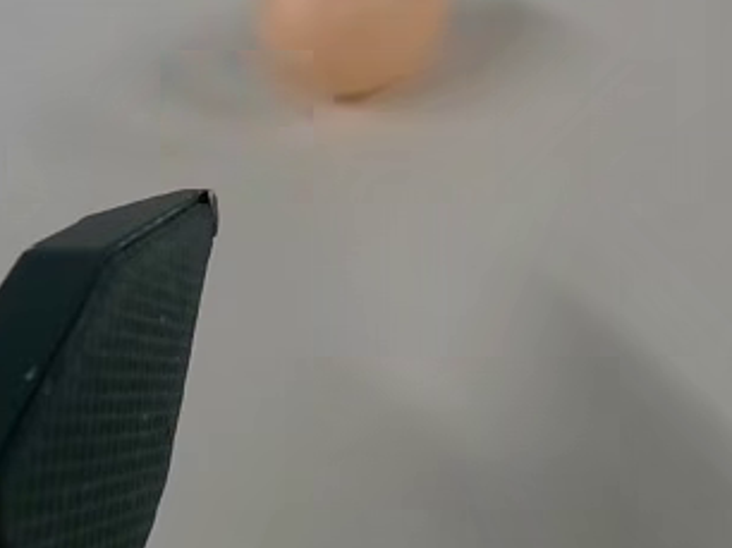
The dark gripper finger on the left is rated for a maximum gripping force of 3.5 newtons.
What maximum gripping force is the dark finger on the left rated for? It is rated for a maximum gripping force of 3.5 newtons.
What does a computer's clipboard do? It temporarily holds copied or cut content so it can be pasted elsewhere.
How much farther than point column 87, row 352 is point column 355, row 192 from the camera (cm)? 10.7 centimetres
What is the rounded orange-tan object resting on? A plain grey surface.
From the camera, how far is the loose egg located at column 352, row 1 (cm)? 20.2 centimetres
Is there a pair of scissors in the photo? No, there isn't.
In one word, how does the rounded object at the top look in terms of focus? Blurry
